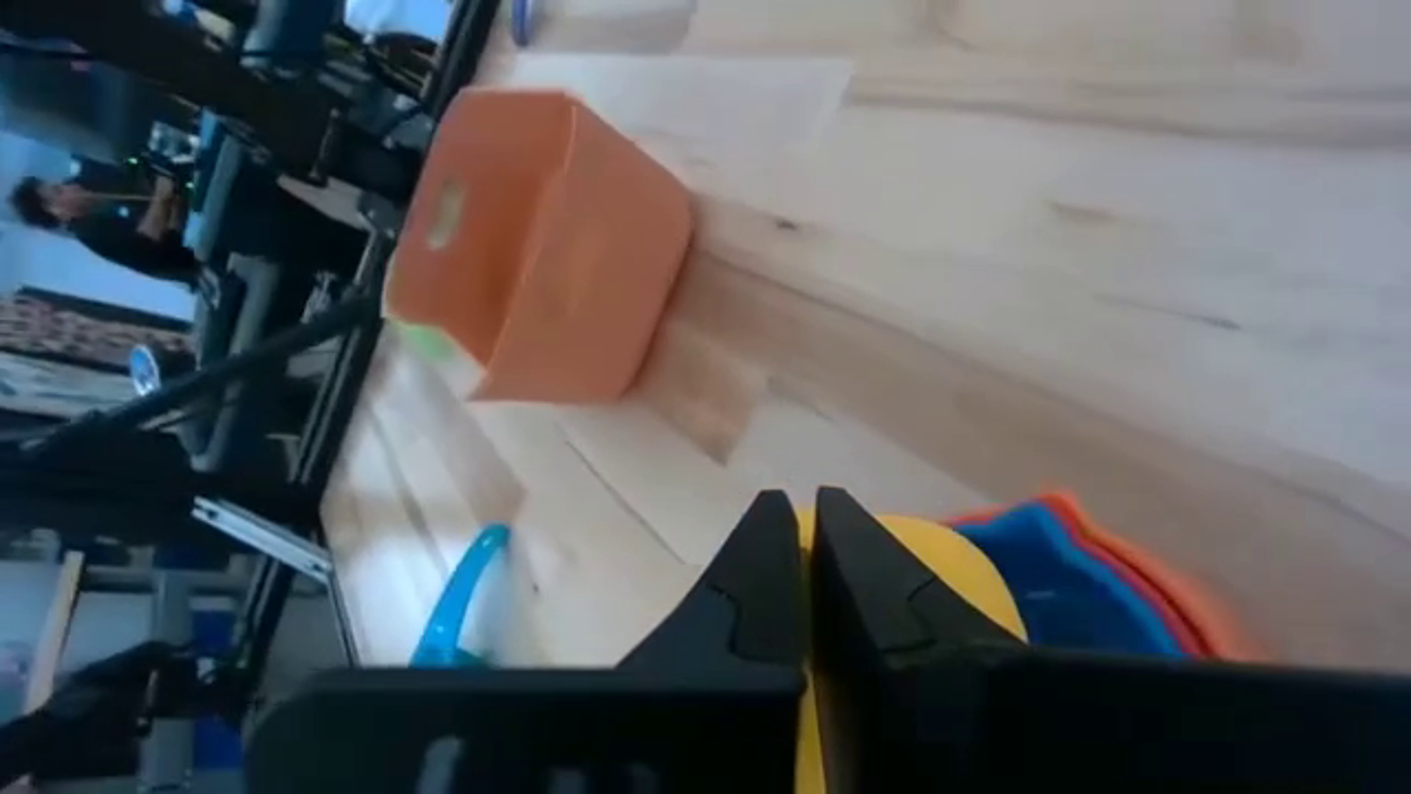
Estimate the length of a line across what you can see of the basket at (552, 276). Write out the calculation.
Physical size ~ 13.1 cm
Edges: (483, 398), (594, 112)
Size in the image = sqrt((594 - 483)**2 + (398 - 112)**2) = 307 px
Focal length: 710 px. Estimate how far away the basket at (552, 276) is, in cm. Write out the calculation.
Distance from the camera = focal length * physical size / size in the image = 710 * 13.1 / 307 = 30.3 cm
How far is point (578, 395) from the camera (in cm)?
34.2
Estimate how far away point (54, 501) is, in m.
0.631
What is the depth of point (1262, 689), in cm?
3.4
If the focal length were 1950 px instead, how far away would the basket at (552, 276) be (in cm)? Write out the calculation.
Distance from the camera = focal length * physical size / size in the image = 1950 * 13.1 / 307 = 83.2 cm
